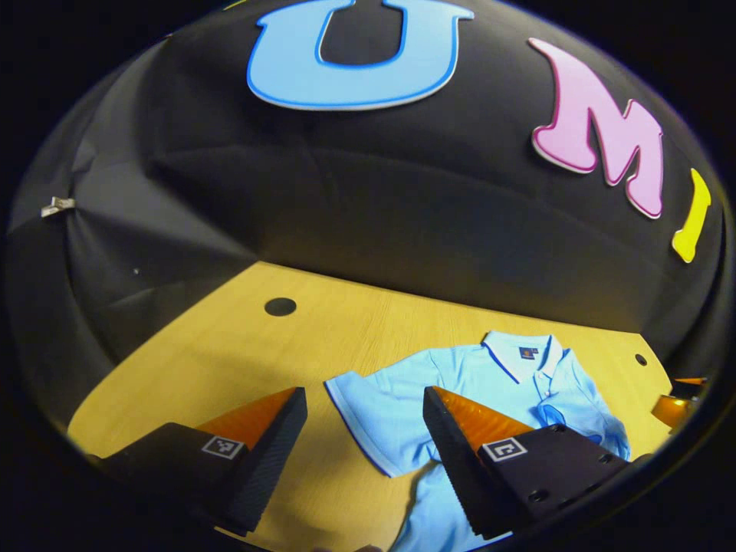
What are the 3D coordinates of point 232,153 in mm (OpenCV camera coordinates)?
(-206, -211, 291)

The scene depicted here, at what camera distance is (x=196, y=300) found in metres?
0.449

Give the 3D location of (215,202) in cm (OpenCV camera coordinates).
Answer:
(-27.0, -15.0, 36.2)

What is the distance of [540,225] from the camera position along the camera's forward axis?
0.949ft

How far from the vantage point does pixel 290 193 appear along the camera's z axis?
0.342 metres

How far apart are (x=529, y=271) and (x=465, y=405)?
1.086ft

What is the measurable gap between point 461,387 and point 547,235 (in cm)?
27.7

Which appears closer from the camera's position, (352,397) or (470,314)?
(352,397)

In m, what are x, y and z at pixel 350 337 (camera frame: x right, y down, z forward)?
(-0.024, 0.094, 0.326)

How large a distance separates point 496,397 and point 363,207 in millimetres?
349

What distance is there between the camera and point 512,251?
33.3cm

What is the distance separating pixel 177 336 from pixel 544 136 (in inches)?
22.30

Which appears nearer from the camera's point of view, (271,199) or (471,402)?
(471,402)

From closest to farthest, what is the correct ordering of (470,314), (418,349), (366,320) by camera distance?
(418,349)
(366,320)
(470,314)

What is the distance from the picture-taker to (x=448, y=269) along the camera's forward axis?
38.9 centimetres

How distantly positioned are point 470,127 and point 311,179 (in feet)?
0.738

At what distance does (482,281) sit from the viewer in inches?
15.26

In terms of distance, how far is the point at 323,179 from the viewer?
317mm

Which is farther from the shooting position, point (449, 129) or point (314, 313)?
point (314, 313)

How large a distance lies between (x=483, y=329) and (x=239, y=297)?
40.9 centimetres

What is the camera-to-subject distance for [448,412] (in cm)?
10.7

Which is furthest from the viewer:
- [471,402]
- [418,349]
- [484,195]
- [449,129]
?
[418,349]

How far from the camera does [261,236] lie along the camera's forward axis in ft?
1.377
